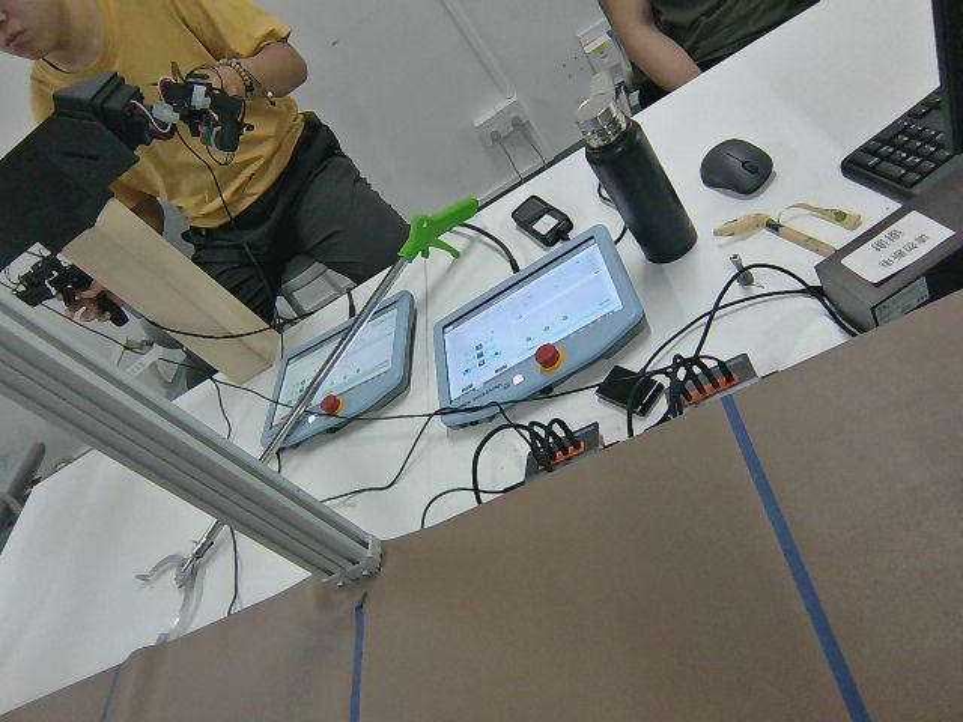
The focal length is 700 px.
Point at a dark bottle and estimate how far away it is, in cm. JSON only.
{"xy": [620, 154], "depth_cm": 78.2}
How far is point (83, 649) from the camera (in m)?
1.129
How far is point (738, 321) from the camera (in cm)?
77.1
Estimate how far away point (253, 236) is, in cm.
157.0
